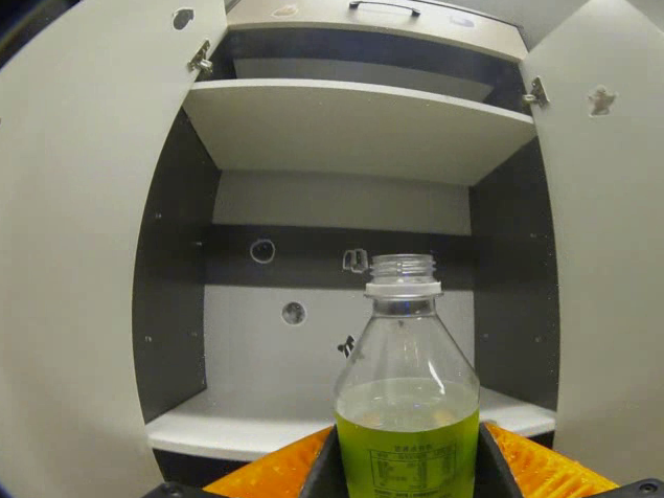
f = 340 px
Input: Between the surface at 587,68 and the surface at 437,432, what's closest to the camera? Answer in a sentence.
Output: The surface at 437,432 is closest.
Input: Which has the larger depth value, the surface at 459,285 or the surface at 242,446? Answer in a sentence.
Output: The surface at 459,285 is the more distant one.
Input: Say which is nearer to the lens: the surface at 228,343 or the surface at 584,459. Answer in a sentence.
Output: Pretty sure it's the surface at 584,459.
Input: What's the as-the-crow-flies distance from the surface at 523,49 to the surface at 228,343? Answer in a sentence.
Output: I get 721 mm.
Input: Find the distance between the surface at 523,49 and the camera. Tell me briefly.
Output: Roughly 395 mm from the viewpoint.
Input: The surface at 437,432 from the surface at 587,68, distance? Tell me briefly.
Output: Best guess: 438 mm.
Input: how far is the surface at 584,459 from the surface at 242,446 in real life
Answer in a sentence.
Output: I get 354 mm.
